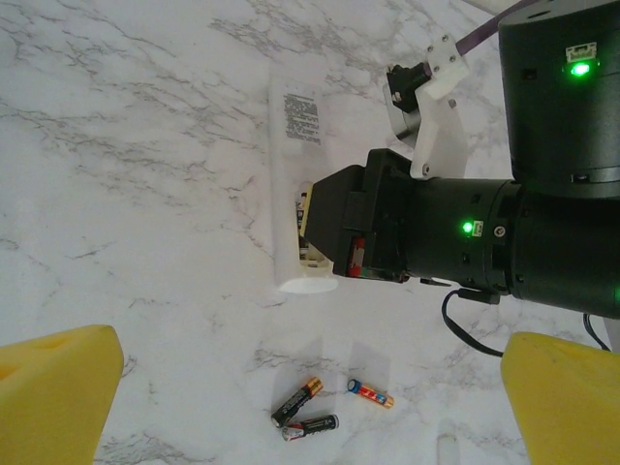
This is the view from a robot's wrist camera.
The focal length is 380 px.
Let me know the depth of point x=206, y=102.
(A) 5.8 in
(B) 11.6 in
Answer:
B
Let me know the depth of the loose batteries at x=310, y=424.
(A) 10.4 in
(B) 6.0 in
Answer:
A
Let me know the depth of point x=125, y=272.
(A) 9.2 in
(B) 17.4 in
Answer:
A
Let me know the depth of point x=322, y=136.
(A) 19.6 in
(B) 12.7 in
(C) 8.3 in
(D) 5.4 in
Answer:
B
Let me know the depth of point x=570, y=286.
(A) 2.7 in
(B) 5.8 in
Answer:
B
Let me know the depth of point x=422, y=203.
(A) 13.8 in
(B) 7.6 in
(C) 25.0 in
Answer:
B
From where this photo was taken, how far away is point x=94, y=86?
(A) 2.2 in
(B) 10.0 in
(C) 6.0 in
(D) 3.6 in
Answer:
B
